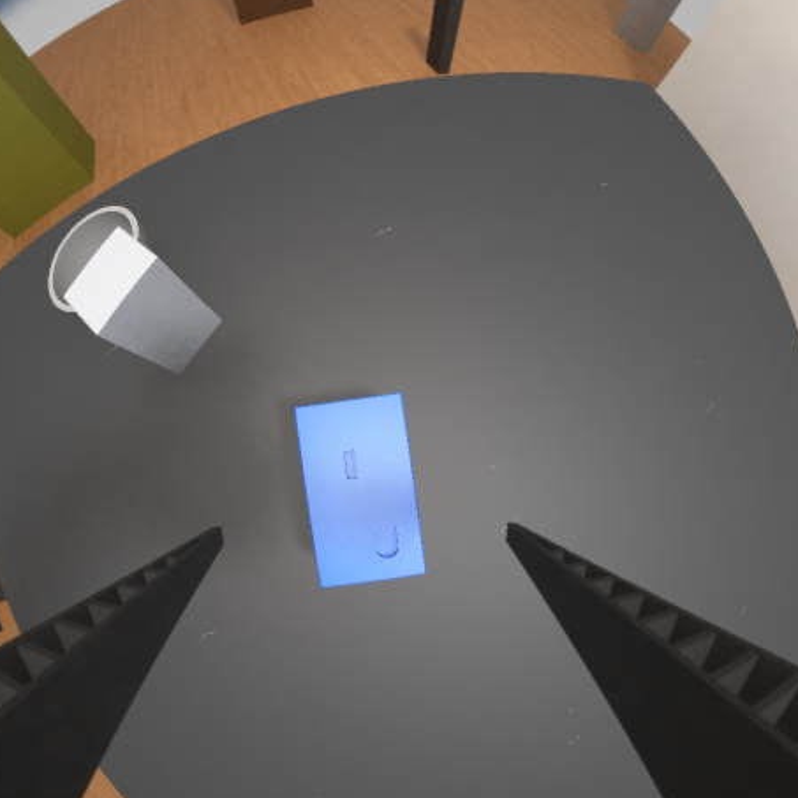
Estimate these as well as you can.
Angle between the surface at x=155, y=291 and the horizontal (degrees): 90
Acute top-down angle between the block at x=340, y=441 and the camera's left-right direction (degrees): 81
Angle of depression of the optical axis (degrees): 80
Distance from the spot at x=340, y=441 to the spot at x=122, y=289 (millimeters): 110
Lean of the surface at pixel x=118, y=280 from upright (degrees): 90
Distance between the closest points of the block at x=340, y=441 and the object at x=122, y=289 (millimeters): 76
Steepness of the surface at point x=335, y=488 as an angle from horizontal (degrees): 0
